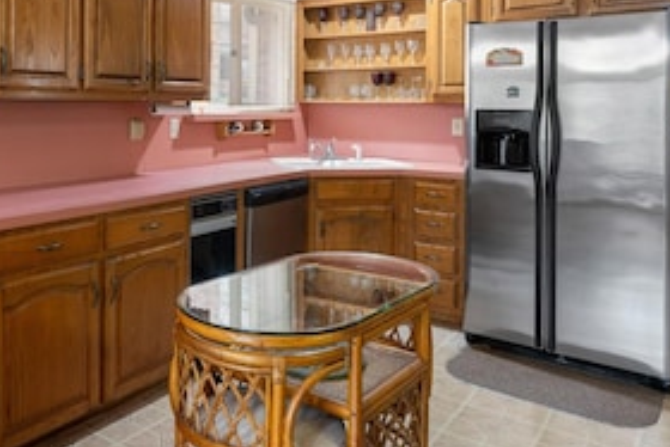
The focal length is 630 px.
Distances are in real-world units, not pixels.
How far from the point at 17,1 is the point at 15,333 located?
1.34 metres

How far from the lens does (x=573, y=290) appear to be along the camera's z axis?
12.0ft

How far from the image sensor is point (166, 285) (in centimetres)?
294

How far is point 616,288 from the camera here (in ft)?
11.7

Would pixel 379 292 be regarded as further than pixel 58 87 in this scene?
No

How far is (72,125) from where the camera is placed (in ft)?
10.0

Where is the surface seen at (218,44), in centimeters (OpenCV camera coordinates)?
(-81, -124, 421)

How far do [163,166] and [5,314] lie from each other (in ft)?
5.58

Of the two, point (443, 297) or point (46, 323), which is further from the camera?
point (443, 297)

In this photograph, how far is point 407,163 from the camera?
4693 mm

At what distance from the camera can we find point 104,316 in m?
2.61

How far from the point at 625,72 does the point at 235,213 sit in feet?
6.70

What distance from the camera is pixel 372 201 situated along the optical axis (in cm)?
416

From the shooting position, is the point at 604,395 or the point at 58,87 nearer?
the point at 58,87

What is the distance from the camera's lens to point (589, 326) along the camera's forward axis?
365cm

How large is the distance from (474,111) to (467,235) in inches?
28.0

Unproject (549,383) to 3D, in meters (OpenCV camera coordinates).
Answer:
(0.99, 0.75, 3.56)

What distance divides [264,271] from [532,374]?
2038mm

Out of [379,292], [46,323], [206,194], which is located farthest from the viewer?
[206,194]

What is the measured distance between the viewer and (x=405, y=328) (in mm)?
2475

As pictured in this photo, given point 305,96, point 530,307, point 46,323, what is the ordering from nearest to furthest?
point 46,323 → point 530,307 → point 305,96

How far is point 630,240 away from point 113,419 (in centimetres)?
259

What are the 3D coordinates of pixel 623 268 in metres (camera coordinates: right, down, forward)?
(1.35, 0.19, 3.54)
